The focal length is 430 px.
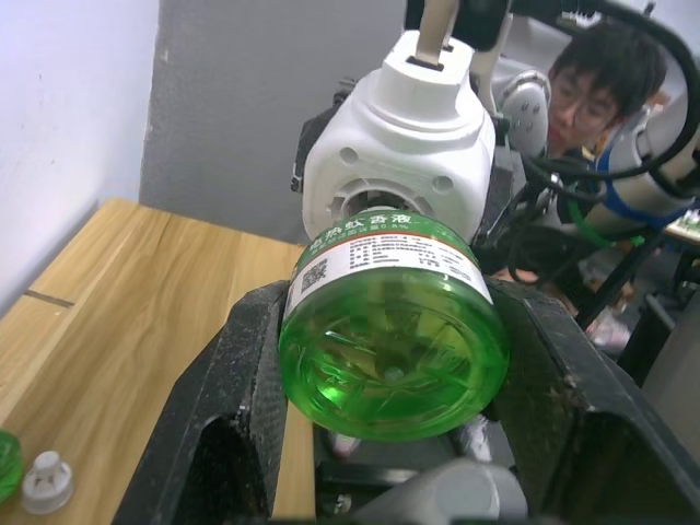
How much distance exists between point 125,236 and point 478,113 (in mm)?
519

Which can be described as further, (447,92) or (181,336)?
(181,336)

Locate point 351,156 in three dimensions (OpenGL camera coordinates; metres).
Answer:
(0.002, 0.026, -0.111)

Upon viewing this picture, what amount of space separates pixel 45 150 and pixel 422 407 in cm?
46.2

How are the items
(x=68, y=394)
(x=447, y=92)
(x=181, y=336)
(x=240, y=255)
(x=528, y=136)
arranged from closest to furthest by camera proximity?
1. (x=447, y=92)
2. (x=528, y=136)
3. (x=68, y=394)
4. (x=181, y=336)
5. (x=240, y=255)

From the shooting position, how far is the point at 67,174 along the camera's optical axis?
0.468 meters

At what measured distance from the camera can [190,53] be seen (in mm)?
676

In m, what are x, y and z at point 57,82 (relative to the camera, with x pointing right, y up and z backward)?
(-0.268, 0.165, -0.403)

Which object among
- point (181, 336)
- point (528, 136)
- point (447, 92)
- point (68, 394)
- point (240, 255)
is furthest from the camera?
point (240, 255)

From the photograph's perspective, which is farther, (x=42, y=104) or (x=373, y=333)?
(x=42, y=104)

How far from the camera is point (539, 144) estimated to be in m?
0.267

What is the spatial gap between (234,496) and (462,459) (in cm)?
41.4

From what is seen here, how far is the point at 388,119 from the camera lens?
4.14 inches

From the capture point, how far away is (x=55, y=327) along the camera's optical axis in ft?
1.283

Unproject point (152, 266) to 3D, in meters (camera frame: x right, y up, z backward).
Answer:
(-0.224, -0.009, -0.503)

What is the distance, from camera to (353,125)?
109 mm

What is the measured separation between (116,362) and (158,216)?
0.265 m

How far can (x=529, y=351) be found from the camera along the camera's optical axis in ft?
0.229

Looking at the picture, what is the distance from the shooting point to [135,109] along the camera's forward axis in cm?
65.3

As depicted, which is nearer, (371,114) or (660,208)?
(371,114)

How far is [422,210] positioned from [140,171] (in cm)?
74.8

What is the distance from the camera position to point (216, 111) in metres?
0.726

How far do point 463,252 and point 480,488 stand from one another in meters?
0.383
